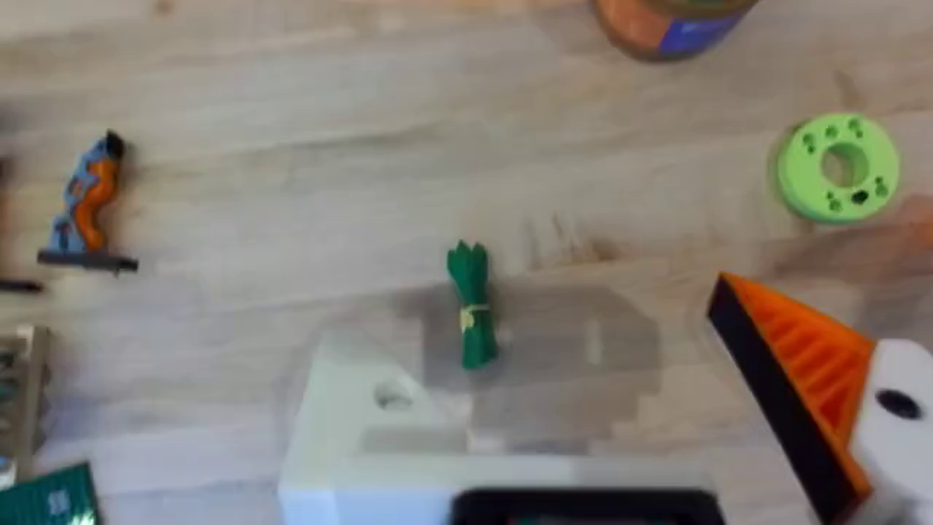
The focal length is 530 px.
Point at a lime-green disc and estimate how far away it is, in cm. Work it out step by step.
Position in the image: (843, 136)
Edges: (837, 114), (837, 222)
Size in pixels = 222 - 114 = 108 px
Actual size ~ 8.9 cm
Distance from the camera = focal length * actual size / size in pixels = 530 * 8.9 / 108 = 43.7 cm
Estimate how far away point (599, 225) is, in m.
0.45
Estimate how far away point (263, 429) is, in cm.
44.4
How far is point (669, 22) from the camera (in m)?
0.40
